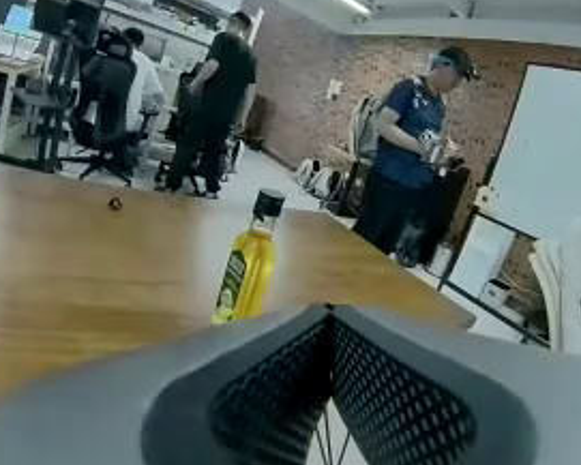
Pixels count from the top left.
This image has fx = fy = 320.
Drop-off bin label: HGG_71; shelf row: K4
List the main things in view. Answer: Bottle, wooden table, people, office chairs, brick wall, whiteboard, gripper
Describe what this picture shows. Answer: A gripper points toward a bottle of yellow liquid on a wooden table, with three people and office furniture in a brick-walled room behind it.
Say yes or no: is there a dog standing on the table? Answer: No, there is no dog on the table.
Depth check: which is nearer the camera, the bottle at (245, 260) or the surface at (474, 256)? Answer: The bottle at (245, 260) is in front.
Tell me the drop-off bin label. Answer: HGG_71
Along the viewing direction, how far away is the surface at (198, 256)? Answer: 60.0 centimeters.
